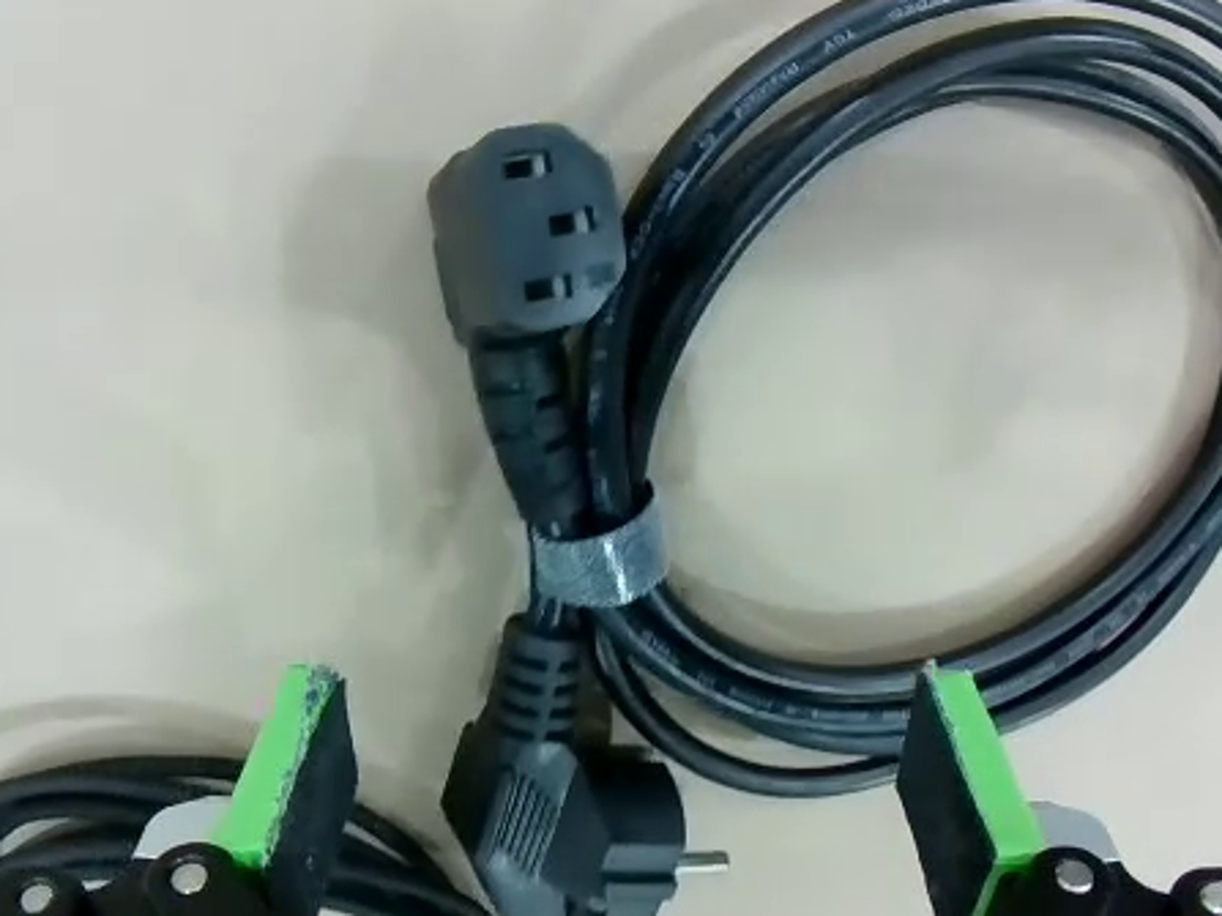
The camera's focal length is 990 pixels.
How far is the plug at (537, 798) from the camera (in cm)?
17.5
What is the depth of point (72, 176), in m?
0.128
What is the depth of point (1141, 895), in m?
0.096
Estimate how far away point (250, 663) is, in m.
0.173
